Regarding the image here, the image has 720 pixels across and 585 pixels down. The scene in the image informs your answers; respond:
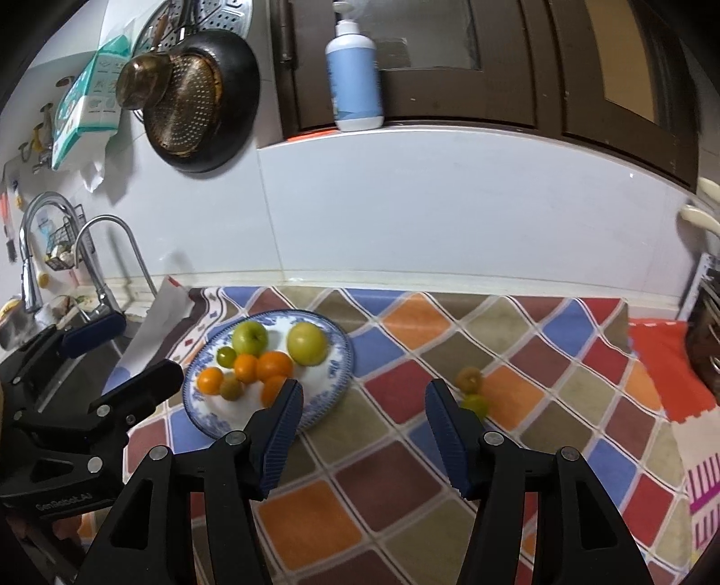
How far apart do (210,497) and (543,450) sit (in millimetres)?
267

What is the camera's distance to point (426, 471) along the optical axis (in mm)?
205

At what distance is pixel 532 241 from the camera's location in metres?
0.299

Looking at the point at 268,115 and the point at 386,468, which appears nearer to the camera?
the point at 386,468

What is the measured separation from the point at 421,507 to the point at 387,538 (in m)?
0.038

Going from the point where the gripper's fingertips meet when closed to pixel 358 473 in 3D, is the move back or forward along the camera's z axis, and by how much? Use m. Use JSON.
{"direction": "forward", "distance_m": 0.081}

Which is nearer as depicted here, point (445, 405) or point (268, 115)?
point (445, 405)

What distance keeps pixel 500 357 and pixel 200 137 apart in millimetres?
470

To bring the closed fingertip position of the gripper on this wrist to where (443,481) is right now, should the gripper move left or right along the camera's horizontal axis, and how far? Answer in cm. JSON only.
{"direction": "right", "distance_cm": 6.6}

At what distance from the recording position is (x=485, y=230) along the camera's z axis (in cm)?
30.9

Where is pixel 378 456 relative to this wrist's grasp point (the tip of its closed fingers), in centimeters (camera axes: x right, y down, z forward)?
(1.2, 9.5, 9.3)

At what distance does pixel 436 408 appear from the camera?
10.1 cm

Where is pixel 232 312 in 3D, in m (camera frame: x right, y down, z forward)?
(-0.220, 0.005, 0.430)

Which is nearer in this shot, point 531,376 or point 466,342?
point 531,376

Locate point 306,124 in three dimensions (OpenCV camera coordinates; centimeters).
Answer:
(-8.4, -26.8, 33.3)

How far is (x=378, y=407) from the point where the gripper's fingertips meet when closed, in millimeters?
153

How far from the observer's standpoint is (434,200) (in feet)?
0.995

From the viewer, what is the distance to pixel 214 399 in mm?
281

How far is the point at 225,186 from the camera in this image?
0.342 metres

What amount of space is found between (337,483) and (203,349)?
0.266 metres

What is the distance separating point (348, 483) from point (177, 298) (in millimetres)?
423

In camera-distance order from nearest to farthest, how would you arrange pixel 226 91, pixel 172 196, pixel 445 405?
1. pixel 445 405
2. pixel 226 91
3. pixel 172 196

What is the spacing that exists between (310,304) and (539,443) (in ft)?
1.099

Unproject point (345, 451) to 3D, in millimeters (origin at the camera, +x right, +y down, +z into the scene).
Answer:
(-17, 130, 229)

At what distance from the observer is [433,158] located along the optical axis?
0.899 ft

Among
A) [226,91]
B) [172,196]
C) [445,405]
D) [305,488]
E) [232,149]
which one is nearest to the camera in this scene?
[445,405]

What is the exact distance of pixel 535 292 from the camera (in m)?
0.322
